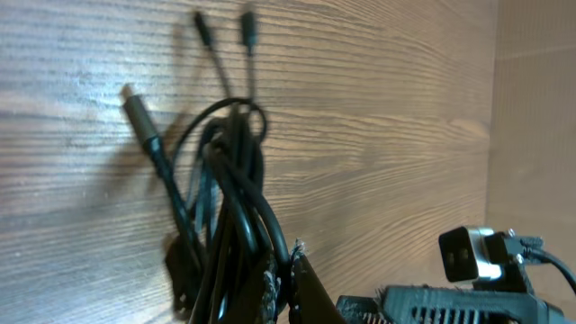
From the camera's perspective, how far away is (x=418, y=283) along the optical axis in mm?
532

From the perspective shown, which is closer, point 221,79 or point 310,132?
point 221,79

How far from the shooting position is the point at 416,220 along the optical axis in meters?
0.509

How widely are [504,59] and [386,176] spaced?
0.519 m

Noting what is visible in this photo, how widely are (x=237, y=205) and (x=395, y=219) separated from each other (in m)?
0.406

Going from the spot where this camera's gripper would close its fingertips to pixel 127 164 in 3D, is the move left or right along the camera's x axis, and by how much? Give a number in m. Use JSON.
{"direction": "left", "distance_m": 0.117}

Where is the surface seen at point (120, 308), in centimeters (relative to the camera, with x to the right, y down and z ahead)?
(-12.6, 10.9, 21.6)

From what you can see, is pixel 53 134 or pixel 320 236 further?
pixel 320 236

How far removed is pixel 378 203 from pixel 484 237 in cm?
20.5

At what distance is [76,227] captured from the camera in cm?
19.5

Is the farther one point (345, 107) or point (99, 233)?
point (345, 107)

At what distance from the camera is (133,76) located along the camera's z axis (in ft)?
0.692

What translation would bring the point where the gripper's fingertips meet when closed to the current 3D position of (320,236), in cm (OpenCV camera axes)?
(4.0, 5.5, 25.8)

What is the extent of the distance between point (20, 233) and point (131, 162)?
7.5 cm

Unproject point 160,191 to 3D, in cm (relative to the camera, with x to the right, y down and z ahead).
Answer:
(-10.1, 2.2, 22.9)

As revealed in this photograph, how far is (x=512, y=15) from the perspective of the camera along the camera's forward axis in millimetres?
675

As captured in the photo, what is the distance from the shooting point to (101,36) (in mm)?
196

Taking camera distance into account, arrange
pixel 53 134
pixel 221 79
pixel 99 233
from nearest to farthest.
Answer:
pixel 53 134, pixel 99 233, pixel 221 79

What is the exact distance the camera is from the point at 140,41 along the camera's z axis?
212 mm

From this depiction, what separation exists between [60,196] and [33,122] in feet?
0.159

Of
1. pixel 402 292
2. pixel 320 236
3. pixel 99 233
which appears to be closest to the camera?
pixel 402 292

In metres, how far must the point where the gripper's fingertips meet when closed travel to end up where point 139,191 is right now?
0.167

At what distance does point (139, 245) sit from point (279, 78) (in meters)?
0.196

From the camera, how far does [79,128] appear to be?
19.2cm

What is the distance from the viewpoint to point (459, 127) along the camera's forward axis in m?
0.602

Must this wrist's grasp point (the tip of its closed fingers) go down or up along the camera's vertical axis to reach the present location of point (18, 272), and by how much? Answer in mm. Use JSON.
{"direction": "down", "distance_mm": 34}

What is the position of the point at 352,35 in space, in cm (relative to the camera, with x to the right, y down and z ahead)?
(8.0, -15.9, 36.5)
